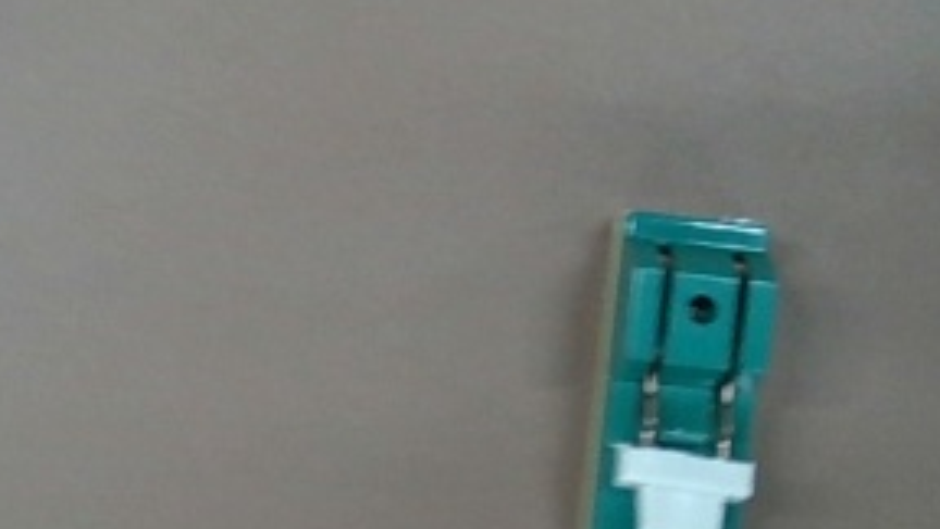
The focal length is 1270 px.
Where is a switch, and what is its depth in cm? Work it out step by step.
Position in the image: (680, 413)
Edges: (593, 407), (755, 425)
Size in the image = sqrt((755 - 593)^2 + (425 - 407)^2) = 163 px
Physical size: about 4.8 cm
Distance from the camera = focal length * physical size / size in the image = 1270 * 4.8 / 163 = 37.4 cm
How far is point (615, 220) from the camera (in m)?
0.412
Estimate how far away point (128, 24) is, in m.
0.422
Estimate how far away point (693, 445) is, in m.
0.376
